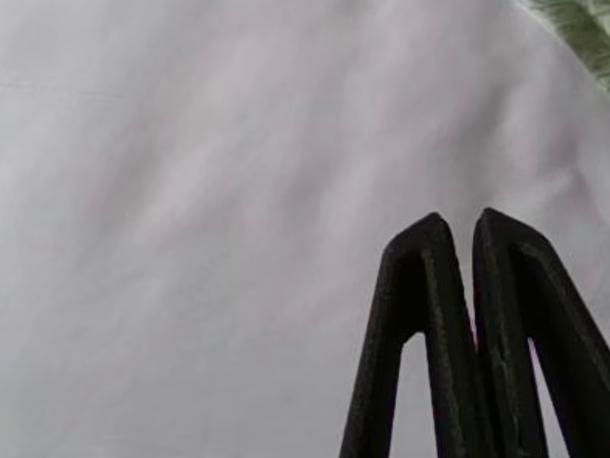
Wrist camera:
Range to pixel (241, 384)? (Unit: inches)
about 12.4 in
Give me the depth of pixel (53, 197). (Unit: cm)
about 35.6 cm
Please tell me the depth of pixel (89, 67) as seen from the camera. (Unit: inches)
about 15.8 in
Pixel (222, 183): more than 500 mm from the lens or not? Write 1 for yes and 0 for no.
0
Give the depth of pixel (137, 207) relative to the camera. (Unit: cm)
about 35.6 cm
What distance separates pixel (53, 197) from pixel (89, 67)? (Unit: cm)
about 6.9 cm
